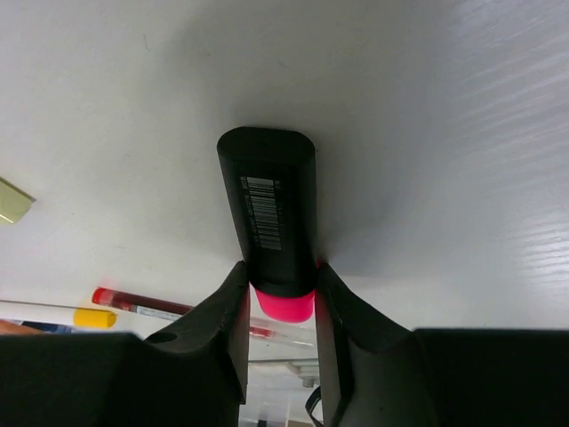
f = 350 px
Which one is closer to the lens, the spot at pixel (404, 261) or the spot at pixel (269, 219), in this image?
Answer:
the spot at pixel (269, 219)
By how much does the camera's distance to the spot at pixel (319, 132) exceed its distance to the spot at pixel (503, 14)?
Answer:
roughly 3 centimeters
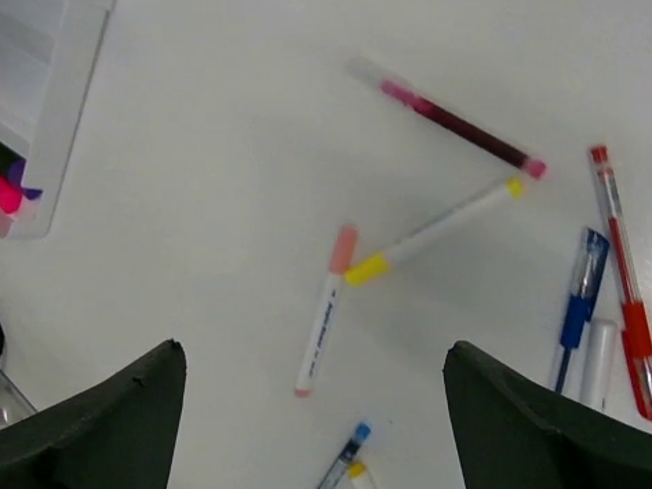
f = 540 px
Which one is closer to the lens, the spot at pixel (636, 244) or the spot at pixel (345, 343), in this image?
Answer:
the spot at pixel (636, 244)
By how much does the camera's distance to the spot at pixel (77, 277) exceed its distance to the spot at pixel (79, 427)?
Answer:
roughly 41 centimeters
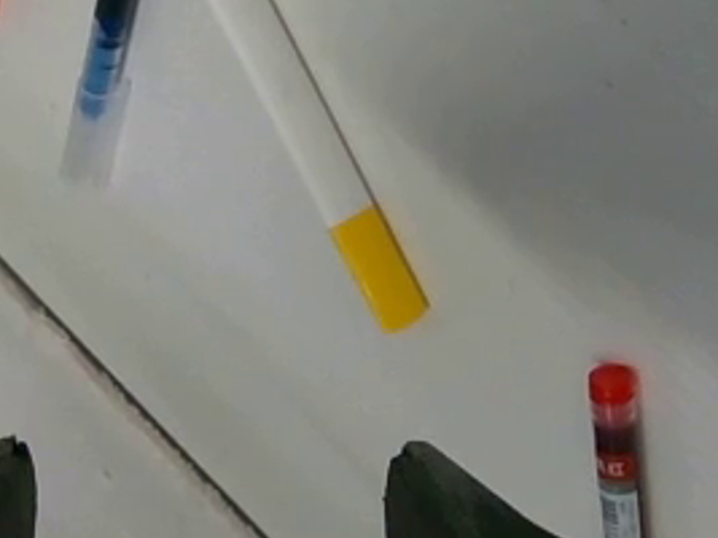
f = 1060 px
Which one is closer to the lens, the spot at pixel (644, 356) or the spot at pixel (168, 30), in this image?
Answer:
the spot at pixel (644, 356)
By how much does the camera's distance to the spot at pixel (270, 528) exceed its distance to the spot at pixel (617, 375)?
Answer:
roughly 13 centimeters
